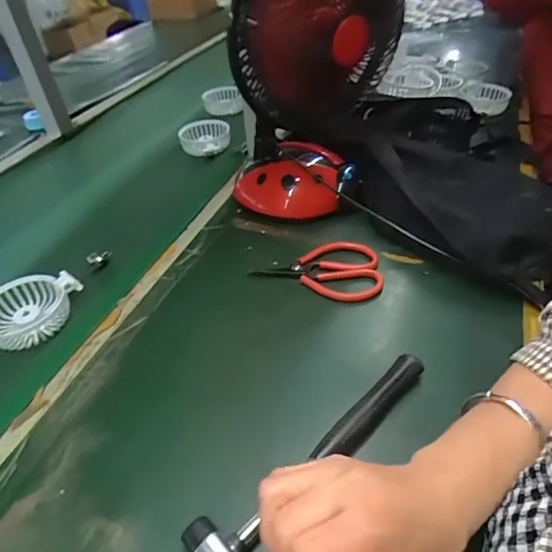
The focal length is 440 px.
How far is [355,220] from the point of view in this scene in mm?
556

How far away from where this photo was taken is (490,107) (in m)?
0.685

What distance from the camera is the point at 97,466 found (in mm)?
361

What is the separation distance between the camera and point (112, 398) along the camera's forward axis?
1.308 ft

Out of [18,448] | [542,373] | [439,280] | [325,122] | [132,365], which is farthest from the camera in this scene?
[325,122]

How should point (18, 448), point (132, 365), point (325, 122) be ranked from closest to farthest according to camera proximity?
point (18, 448) → point (132, 365) → point (325, 122)

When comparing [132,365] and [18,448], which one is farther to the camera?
[132,365]

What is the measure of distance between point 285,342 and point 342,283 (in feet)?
0.315

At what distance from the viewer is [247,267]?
0.513 metres

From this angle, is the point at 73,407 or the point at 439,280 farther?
the point at 439,280

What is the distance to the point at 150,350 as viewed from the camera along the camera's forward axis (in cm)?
43.1

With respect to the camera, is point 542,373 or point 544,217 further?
point 544,217

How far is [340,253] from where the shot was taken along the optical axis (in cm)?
51.4

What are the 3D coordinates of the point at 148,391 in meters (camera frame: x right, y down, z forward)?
(-0.120, 0.108, 0.409)

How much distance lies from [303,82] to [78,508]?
45.3 cm

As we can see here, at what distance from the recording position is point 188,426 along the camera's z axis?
404 mm

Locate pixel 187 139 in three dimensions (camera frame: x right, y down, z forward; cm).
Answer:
(-14.5, -22.4, 71.4)

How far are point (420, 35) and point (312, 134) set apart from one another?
441 mm

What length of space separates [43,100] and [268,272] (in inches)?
24.99

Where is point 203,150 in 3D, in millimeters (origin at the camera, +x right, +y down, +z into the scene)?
(-119, -206, 716)

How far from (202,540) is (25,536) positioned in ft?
0.438

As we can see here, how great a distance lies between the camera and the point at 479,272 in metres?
0.458

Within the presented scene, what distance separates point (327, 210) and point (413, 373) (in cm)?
25.4
